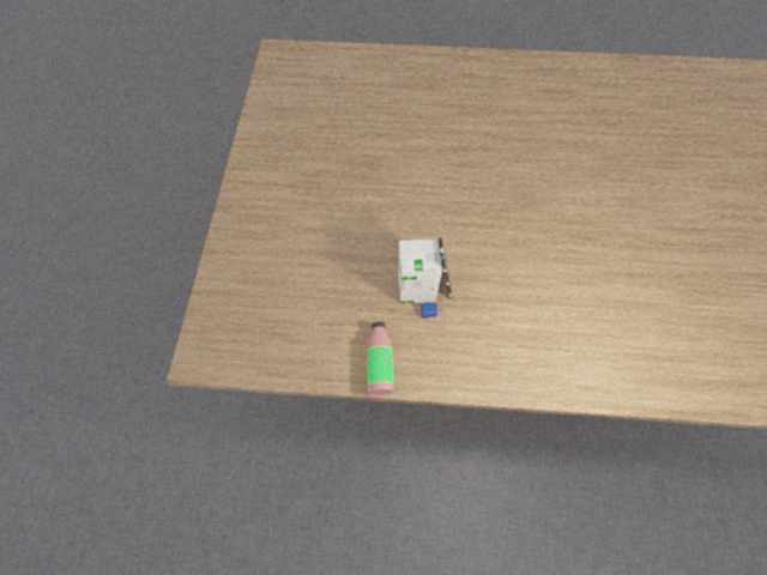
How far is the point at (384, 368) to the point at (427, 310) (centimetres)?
18
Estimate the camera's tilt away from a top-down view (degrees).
26
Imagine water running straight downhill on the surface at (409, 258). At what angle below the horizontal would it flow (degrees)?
0
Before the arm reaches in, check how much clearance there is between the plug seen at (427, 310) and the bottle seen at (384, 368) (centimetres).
9
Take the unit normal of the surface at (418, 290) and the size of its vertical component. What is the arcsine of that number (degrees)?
0
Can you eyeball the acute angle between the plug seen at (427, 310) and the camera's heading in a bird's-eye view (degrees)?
82
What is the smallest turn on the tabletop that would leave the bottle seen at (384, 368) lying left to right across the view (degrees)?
88
